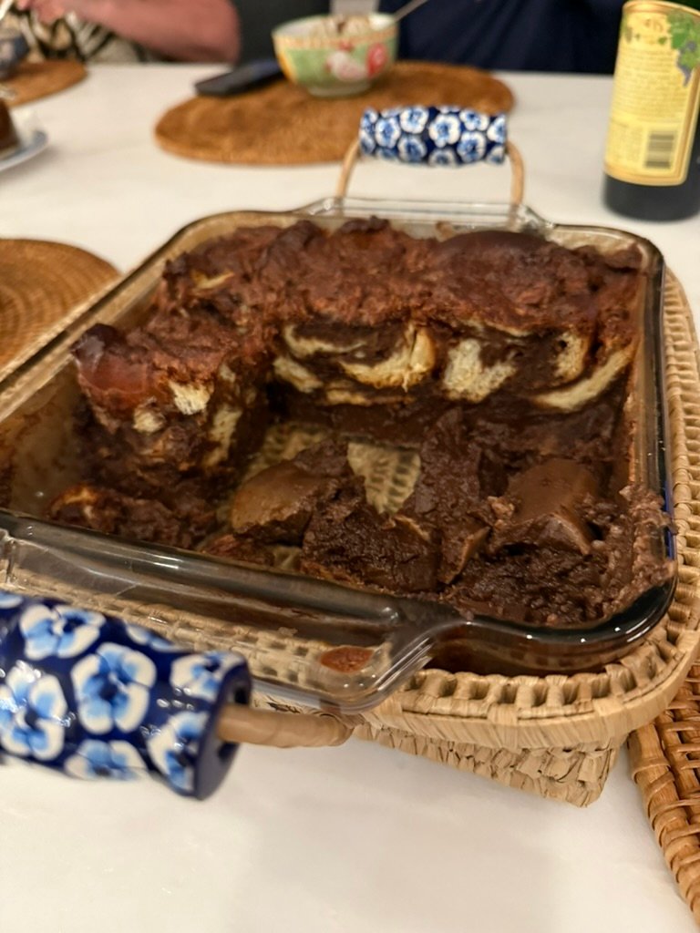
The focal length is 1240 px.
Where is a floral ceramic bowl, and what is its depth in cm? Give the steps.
Pixel: (336, 51)
Opposite edges: (277, 56), (396, 46)
Size in pixels = sqrt((396 - 277)^2 + (56 - 46)^2) = 119 px
Physical size ≈ 12.1 cm
Depth = focal length * physical size / size in pixels = 1240 * 12.1 / 119 = 126.1 cm
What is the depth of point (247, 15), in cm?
157.1
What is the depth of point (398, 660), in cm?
64.2
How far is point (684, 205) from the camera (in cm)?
105.6
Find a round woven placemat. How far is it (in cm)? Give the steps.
Pixel: (313, 117)
Opposite edges: (159, 143), (503, 84)
Size in pixels = sqrt((503 - 159)^2 + (143 - 84)^2) = 349 px
Physical size ≈ 36.4 cm
Depth = focal length * physical size / size in pixels = 1240 * 36.4 / 349 = 129.3 cm
